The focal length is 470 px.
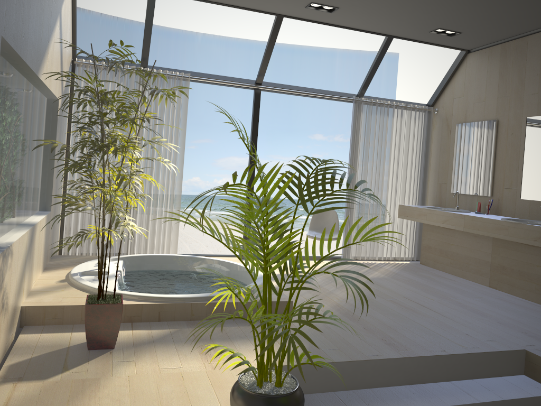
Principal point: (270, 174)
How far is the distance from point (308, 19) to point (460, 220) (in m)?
2.71

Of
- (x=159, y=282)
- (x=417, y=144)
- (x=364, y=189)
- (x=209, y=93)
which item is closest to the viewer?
(x=364, y=189)

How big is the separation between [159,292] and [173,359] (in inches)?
51.1

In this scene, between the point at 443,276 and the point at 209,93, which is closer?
the point at 443,276

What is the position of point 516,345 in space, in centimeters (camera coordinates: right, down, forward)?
(170, 118, 323)

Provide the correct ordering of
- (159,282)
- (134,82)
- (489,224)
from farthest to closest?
(134,82), (489,224), (159,282)

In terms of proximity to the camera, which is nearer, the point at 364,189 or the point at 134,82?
the point at 364,189

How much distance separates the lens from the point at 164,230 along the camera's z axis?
5204 millimetres

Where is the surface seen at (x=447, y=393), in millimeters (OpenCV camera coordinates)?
(1057, 1307, 2798)

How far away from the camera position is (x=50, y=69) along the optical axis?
342 cm

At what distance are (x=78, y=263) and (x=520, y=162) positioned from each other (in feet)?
14.9

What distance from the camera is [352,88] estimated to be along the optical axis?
16.3 metres

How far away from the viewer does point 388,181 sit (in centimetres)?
609

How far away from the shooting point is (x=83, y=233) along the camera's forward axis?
2641 mm

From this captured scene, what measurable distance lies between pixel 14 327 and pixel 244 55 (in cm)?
1417

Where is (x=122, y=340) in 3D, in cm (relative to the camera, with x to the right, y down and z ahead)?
(-89, 99, 281)

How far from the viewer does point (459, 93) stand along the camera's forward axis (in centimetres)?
592

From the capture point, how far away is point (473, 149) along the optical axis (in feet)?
18.3

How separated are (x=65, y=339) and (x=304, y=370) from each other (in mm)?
1413

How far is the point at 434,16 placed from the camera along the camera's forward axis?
15.5 feet

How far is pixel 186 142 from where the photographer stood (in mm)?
15588

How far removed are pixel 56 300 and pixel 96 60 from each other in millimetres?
1615

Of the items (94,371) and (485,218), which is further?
(485,218)
